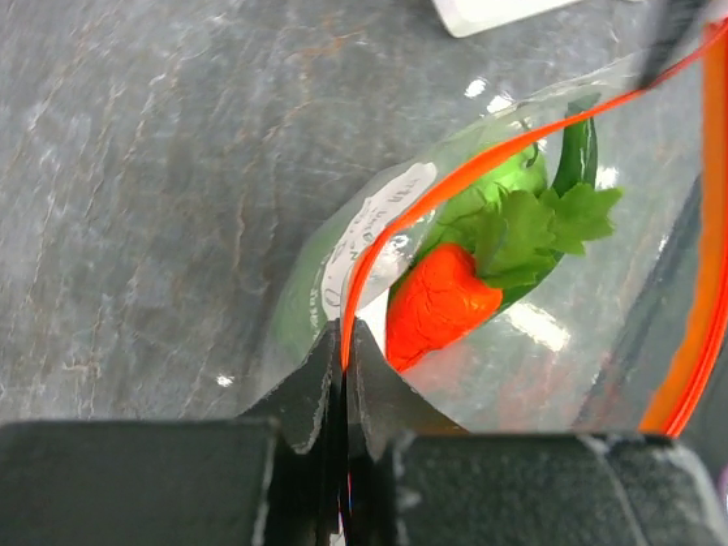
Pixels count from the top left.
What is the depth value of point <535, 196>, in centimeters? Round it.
~22 centimeters
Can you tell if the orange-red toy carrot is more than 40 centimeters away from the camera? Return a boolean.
False
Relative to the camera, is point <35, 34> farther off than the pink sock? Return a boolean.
The camera can't see the pink sock from here.
